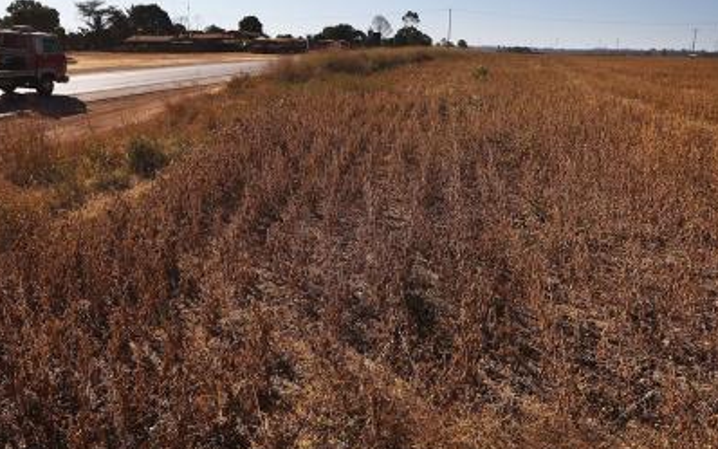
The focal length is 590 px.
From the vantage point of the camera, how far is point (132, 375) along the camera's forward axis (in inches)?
146

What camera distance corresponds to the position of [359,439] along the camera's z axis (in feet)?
10.9

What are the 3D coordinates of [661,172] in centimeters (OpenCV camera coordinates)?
(473, -83, 938)

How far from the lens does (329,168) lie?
30.2 feet

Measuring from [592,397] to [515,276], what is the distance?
1702mm

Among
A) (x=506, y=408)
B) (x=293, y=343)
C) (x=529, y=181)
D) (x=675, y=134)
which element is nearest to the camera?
(x=506, y=408)

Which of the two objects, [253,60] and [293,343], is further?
[253,60]

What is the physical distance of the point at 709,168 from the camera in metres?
9.52

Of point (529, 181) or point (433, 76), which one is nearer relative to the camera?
point (529, 181)

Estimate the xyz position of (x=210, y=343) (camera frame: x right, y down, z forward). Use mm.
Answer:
(-1091, 865, 4304)

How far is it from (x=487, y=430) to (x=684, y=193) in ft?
20.5

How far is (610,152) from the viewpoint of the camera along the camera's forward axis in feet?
34.6

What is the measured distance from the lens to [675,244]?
668cm

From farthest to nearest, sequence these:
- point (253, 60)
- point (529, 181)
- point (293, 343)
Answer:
1. point (253, 60)
2. point (529, 181)
3. point (293, 343)

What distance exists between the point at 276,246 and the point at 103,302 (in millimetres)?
1863

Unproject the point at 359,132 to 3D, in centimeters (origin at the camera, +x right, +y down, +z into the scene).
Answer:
(1, -195, 1231)

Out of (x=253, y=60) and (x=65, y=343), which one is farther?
(x=253, y=60)

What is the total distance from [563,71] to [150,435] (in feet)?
169

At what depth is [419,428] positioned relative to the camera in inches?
134

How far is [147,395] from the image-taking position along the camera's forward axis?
3510 mm

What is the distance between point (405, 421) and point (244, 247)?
10.3 feet

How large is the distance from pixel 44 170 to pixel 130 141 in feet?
6.27

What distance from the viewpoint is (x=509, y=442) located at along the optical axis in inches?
132
